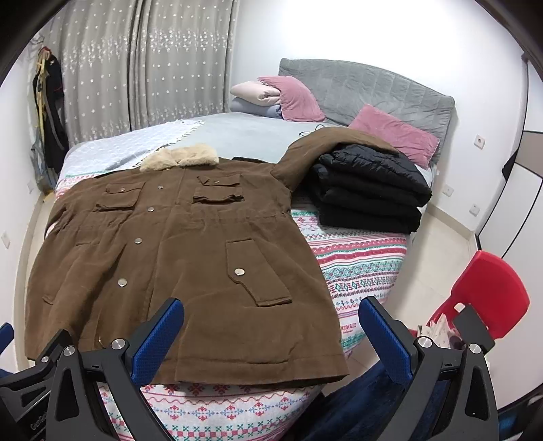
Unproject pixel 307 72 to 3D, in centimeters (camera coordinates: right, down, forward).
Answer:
(33.4, -161.4, 156.4)

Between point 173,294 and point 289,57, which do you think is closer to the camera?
point 173,294

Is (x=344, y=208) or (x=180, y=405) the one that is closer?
(x=180, y=405)

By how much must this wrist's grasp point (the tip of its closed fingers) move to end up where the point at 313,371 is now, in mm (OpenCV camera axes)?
(40, 98, 50)

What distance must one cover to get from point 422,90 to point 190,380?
6.403 feet

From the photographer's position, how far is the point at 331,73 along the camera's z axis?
142.7 centimetres

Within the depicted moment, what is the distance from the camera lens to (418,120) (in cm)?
111.9

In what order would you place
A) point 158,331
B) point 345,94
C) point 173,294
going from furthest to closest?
point 345,94, point 173,294, point 158,331

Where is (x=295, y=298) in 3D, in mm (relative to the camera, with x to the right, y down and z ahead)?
(27, 74, 249)

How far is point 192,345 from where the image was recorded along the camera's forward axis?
0.184 metres

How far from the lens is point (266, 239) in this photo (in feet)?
1.089

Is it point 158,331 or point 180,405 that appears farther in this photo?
point 180,405

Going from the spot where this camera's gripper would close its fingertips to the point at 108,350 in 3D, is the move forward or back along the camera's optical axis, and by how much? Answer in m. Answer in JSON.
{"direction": "back", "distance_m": 0.074}

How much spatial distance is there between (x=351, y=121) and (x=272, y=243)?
1636 millimetres

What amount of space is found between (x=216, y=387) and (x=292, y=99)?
183.6 cm

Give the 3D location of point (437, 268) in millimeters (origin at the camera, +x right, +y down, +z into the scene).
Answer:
(1054, 196, 1031)

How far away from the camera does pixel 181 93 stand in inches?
74.83

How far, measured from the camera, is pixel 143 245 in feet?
0.958

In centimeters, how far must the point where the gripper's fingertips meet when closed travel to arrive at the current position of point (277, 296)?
12.4

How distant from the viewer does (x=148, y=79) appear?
146.9cm

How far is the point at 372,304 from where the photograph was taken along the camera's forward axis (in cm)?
9.9

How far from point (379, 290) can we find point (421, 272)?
97.8 cm

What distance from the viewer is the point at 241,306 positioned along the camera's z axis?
231 mm

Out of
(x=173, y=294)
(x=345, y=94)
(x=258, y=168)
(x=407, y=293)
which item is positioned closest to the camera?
(x=173, y=294)

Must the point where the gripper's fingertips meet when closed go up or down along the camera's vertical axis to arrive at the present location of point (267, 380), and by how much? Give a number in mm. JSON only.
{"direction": "down", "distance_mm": 100}

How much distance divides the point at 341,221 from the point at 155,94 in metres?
2.485

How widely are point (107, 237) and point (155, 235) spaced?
100mm
